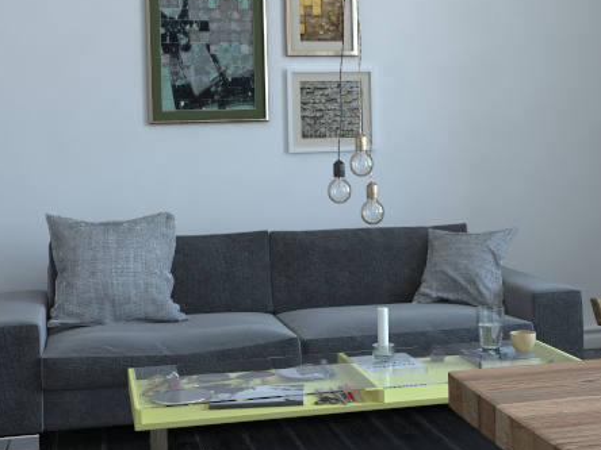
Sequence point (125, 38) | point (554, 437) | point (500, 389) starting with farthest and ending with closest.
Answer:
point (125, 38)
point (500, 389)
point (554, 437)

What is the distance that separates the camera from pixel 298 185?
19.1 feet

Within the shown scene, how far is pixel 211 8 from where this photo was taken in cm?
569

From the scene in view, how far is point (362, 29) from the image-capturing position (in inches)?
229

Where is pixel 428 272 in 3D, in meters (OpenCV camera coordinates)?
(0.58, 0.22, 5.41)

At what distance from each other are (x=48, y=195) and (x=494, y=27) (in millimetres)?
2309

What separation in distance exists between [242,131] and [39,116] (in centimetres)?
92

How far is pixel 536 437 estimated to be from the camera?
168cm

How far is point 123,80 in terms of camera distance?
18.5ft

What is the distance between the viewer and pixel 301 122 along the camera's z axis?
5.80m

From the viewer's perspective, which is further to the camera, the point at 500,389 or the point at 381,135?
the point at 381,135

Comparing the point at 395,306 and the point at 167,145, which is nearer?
the point at 395,306

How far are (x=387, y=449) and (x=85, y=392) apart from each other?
1.14m

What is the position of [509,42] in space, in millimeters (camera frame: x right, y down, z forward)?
(1059, -929, 5953)

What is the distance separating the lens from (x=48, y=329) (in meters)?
5.21

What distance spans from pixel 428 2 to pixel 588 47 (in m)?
0.89

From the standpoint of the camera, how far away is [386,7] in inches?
230

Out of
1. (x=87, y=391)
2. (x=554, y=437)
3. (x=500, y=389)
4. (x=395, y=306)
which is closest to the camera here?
(x=554, y=437)

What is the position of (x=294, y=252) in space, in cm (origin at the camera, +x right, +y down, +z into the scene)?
(-2, 12, 544)

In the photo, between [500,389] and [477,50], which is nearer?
[500,389]

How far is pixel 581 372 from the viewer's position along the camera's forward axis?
6.73 ft

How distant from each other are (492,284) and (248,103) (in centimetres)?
148

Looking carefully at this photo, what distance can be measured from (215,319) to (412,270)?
98 cm
